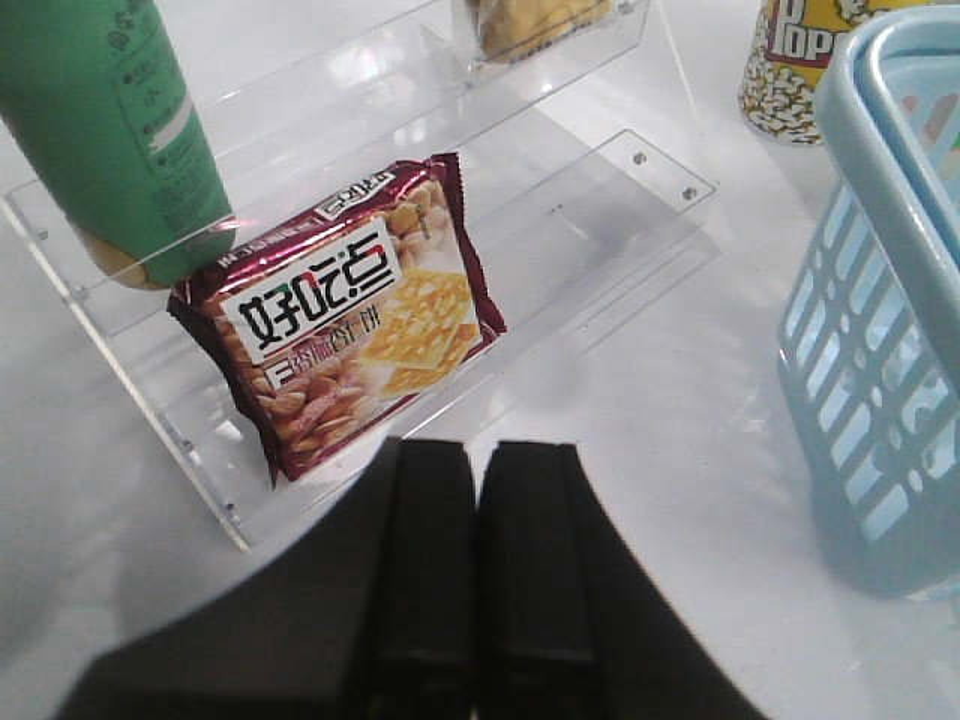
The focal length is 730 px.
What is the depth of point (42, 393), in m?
0.422
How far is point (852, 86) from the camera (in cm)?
28.3
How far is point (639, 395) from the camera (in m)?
0.419
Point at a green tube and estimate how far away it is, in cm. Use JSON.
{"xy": [98, 111], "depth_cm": 25.9}
